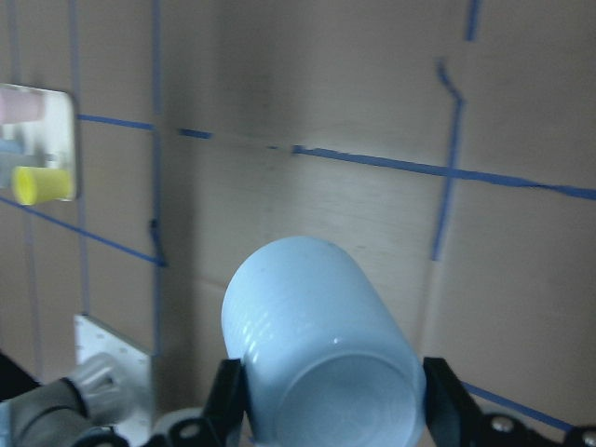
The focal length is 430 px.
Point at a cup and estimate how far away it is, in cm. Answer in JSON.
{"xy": [333, 370], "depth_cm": 12.6}
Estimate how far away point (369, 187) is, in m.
0.525
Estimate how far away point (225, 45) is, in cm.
61.4
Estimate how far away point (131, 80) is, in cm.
74.0
